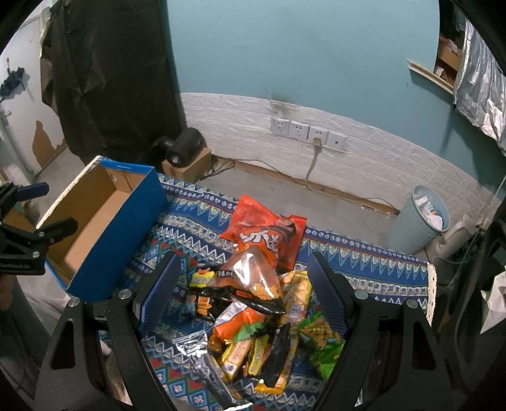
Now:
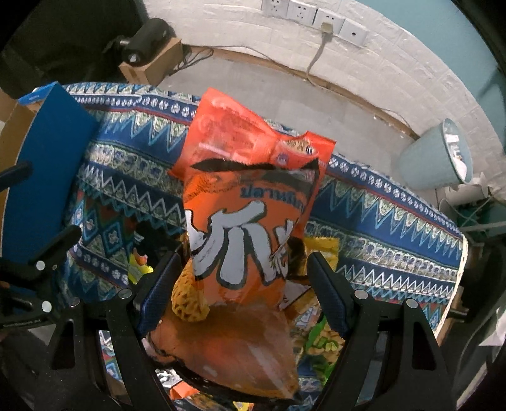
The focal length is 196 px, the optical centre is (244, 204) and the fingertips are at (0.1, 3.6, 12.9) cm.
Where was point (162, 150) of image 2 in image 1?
[215, 225]
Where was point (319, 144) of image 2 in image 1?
[297, 220]
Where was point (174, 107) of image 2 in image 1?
[223, 202]
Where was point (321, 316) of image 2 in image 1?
[309, 314]
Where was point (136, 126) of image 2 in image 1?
[200, 209]
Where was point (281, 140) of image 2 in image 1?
[278, 219]
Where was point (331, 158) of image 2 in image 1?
[306, 228]
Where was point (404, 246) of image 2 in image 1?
[366, 275]
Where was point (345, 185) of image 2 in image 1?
[316, 242]
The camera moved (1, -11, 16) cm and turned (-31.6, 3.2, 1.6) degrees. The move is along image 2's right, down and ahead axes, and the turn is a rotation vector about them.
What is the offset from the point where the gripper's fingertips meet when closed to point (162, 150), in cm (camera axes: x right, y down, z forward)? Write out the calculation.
Same point in image 1: (215, 225)
Lens distortion: too large to triangulate
Estimated depth ≈ 19.9 cm
Right of the camera ≈ -9.2 cm
Down from the camera ≈ -6.1 cm
From the fingertips = (right, down, depth) − fingertips = (-9.2, -6.1, 19.9) − (0.1, 3.6, 12.9) = (-9.3, -9.7, 7.0) cm
Between the fingers? no
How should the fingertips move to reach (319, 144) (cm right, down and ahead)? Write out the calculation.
Same point in image 1: (297, 220)
Lens distortion: too large to triangulate
Estimated depth ≈ 16.4 cm
Right of the camera ≈ 6.8 cm
Down from the camera ≈ -5.5 cm
From the fingertips = (right, down, depth) − fingertips = (6.8, -5.5, 16.4) − (0.1, 3.6, 12.9) = (6.7, -9.1, 3.5) cm
Between the fingers? no
